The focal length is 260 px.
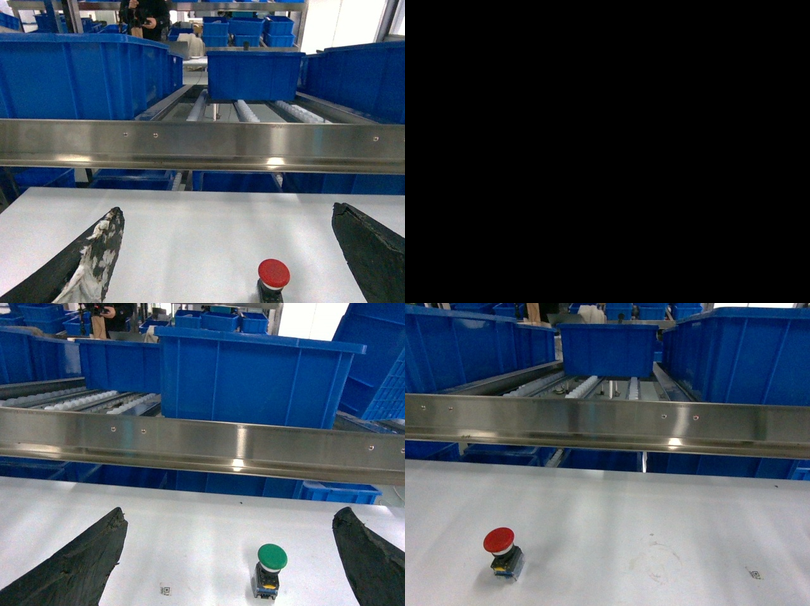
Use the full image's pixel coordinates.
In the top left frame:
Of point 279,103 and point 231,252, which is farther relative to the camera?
point 279,103

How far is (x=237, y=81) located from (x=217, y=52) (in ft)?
0.40

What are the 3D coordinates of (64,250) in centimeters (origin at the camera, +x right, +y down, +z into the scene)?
(-4.1, 2.7, 7.3)

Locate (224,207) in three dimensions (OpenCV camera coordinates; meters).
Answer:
(0.034, 0.104, 0.514)

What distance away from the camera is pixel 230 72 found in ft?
2.99

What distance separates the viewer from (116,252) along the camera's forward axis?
0.09 meters

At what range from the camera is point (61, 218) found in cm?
48.8

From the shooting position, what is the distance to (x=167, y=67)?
0.85 meters

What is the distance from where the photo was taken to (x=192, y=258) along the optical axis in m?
0.41

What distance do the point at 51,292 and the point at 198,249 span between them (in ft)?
1.26

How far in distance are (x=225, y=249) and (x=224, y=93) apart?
25.66 inches

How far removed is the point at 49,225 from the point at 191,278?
0.29 metres

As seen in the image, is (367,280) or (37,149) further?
(37,149)

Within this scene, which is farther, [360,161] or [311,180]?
[311,180]

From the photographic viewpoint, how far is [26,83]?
1.522ft

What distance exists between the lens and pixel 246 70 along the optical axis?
0.91 m

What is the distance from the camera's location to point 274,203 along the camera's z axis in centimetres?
52.5
